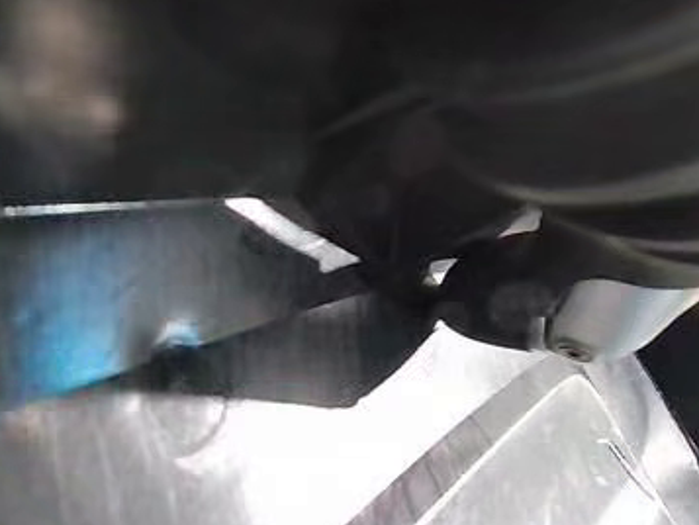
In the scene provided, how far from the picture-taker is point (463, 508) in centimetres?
12.1

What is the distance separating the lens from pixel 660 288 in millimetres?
101

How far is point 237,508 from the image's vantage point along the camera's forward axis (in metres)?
0.105

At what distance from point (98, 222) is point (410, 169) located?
6.8 centimetres

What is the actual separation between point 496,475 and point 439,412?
0.060ft

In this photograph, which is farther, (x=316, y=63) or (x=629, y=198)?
(x=316, y=63)

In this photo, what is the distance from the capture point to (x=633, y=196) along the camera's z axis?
7.3 cm

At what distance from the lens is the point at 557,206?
88 mm

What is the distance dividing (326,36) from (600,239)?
0.053 m

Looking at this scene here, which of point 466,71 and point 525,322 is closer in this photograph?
point 466,71

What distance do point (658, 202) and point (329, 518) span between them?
7.3 cm

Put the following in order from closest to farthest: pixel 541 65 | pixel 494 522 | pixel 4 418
pixel 541 65 < pixel 4 418 < pixel 494 522

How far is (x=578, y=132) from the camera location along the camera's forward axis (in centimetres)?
7.1

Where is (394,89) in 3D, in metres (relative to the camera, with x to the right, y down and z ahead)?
(0.008, -0.030, 0.112)

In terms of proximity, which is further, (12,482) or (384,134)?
(384,134)

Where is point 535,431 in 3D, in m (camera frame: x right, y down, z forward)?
(0.047, 0.044, 0.153)

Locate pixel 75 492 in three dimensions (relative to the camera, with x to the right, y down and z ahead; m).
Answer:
(-0.045, 0.038, 0.089)

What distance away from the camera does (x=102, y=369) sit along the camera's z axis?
103 mm

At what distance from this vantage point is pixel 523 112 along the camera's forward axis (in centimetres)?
7.4

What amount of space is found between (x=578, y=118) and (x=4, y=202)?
2.97 inches

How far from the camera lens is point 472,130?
0.274ft

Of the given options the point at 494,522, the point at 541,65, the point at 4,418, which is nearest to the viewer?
the point at 541,65

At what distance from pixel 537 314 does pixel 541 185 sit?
0.059 m
